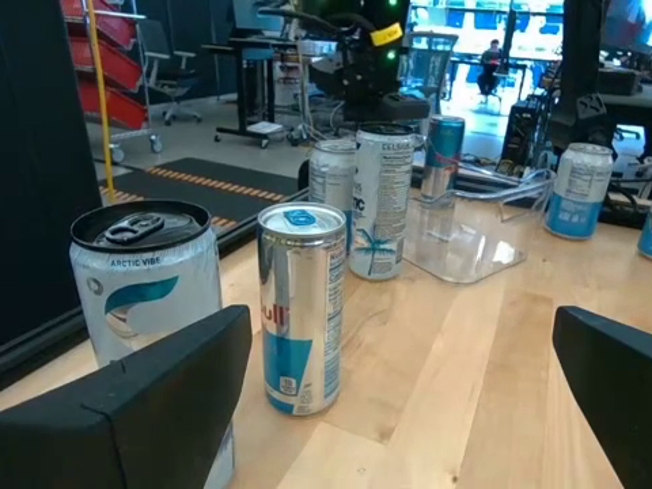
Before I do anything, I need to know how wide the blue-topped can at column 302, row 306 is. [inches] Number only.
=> 2.0
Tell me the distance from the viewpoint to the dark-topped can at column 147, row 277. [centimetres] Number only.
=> 17.1
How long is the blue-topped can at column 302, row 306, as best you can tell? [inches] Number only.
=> 5.6
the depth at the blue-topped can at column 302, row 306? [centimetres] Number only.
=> 25.9
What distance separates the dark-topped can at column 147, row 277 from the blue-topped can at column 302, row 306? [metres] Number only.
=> 0.102
